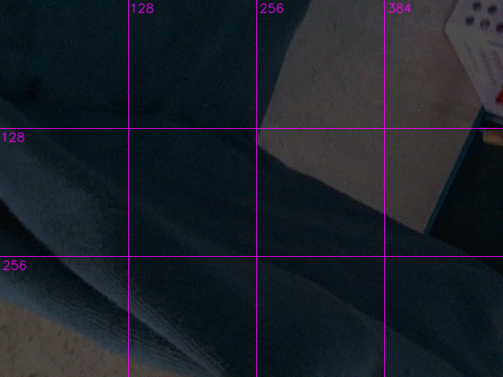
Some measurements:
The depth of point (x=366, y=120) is 19.0 inches.
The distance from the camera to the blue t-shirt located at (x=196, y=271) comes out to 3.9 inches.
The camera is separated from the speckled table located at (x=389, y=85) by 19.3 inches.
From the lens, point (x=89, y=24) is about 9.5 inches away.
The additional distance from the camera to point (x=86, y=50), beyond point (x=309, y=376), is 6.2 inches.
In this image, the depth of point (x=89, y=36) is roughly 9.6 inches.
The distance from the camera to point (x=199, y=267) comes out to 4.0 inches.
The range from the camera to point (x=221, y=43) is 11.4 inches.
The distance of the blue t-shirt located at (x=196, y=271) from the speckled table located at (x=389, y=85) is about 16.7 inches.
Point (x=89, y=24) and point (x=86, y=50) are 0.4 inches apart.
